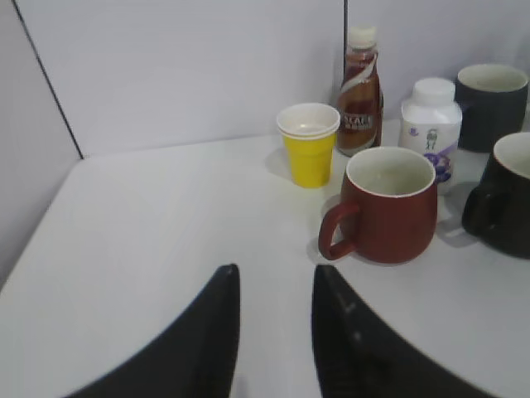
What are the components, in millimeters, of the vector that starts at the fingertips and ends at the bottle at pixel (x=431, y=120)? Use camera axes x right, y down, z forward.
=> (165, -100, 291)
Taking the camera as the origin, where is the mug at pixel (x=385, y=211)? Express it as x, y, z in millimeters along x right, y down, z forward.
=> (102, 22, 346)
how far away is the yellow paper cup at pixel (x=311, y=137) from the gripper's fingertips in x, y and z? use millimeters and camera axes x right, y down, z forward, measuring from the fingertips.
=> (48, -87, 320)
